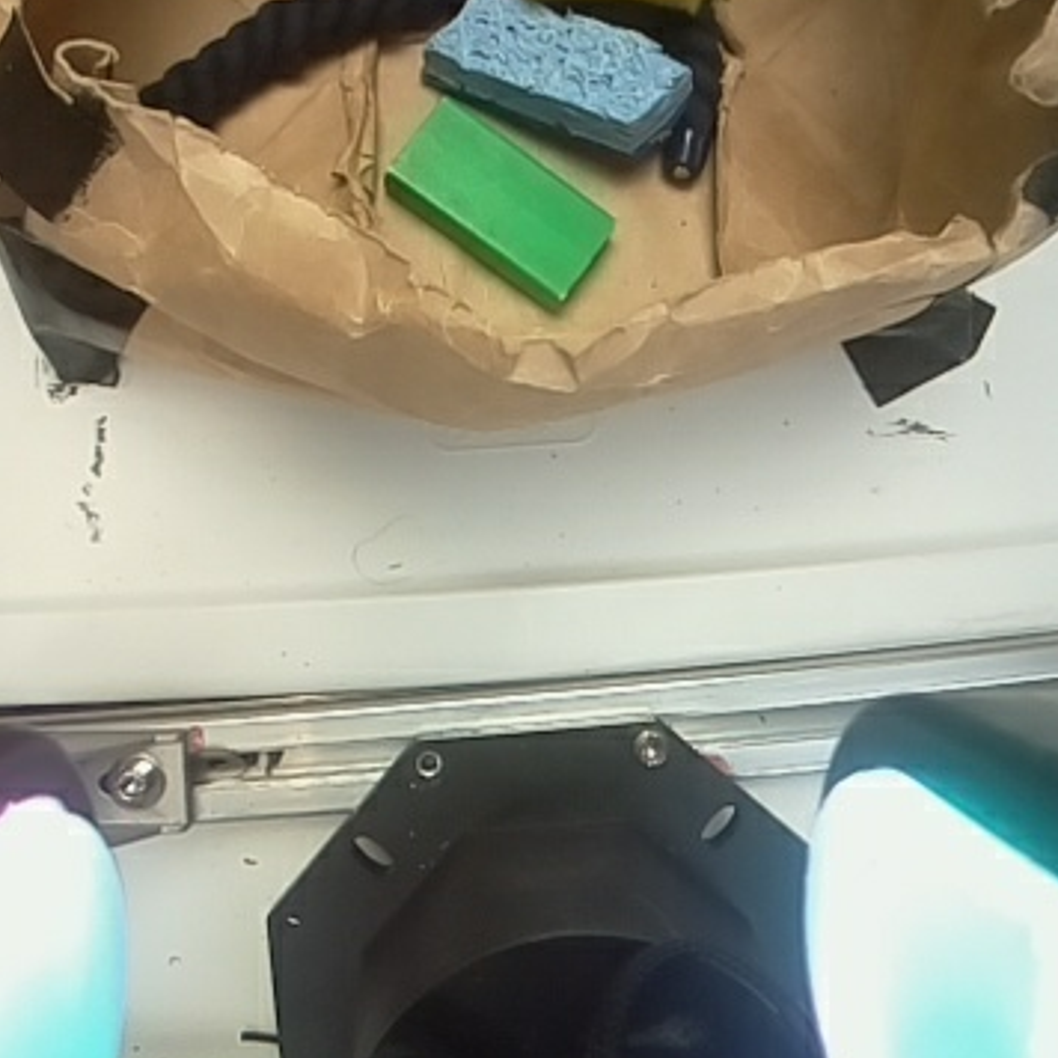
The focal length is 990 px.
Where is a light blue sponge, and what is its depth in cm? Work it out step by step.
Pixel: (595, 81)
Opposite edges: (445, 30), (678, 111)
Size in the image = √((678 - 445)² + (111 - 30)²) = 247 px
Real size ≈ 6.9 cm
Distance from the camera = focal length × real size / size in the image = 990 × 6.9 / 247 = 27.7 cm
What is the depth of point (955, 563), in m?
0.275
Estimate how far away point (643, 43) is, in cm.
26.1
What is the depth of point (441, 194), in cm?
27.2
